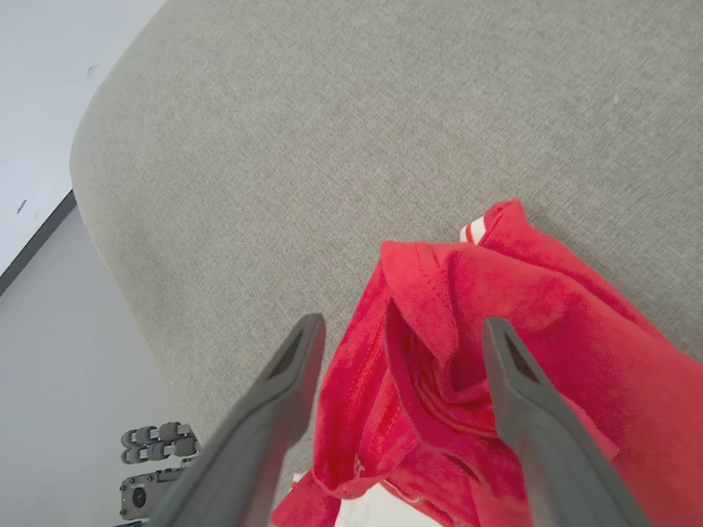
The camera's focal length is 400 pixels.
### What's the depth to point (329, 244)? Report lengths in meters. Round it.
Point (329, 244) sits about 0.22 m away.

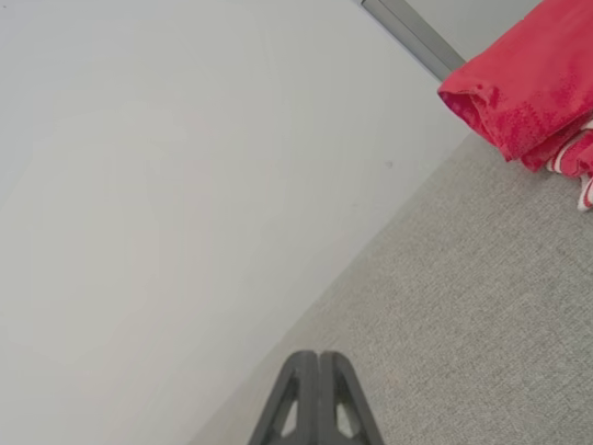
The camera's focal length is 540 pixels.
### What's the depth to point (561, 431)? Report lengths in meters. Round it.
Point (561, 431) sits about 0.18 m away.

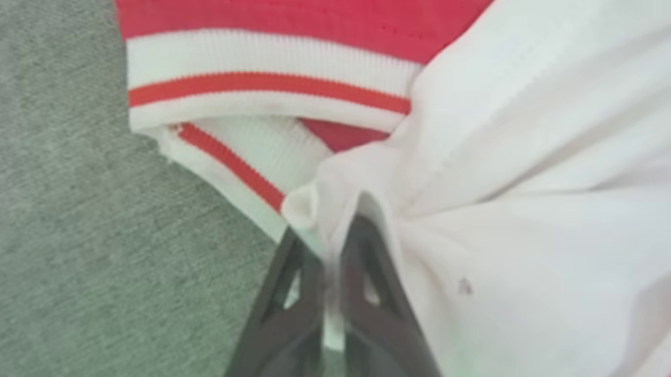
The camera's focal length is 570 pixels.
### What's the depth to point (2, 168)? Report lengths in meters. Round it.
Point (2, 168) sits about 0.14 m away.

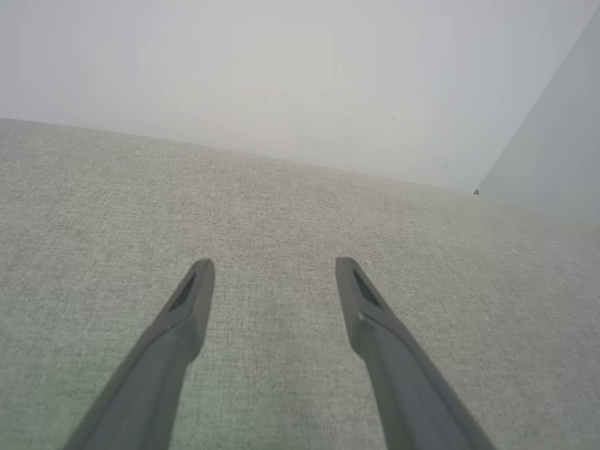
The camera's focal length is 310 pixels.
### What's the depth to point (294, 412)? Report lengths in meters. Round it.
Point (294, 412) sits about 0.12 m away.

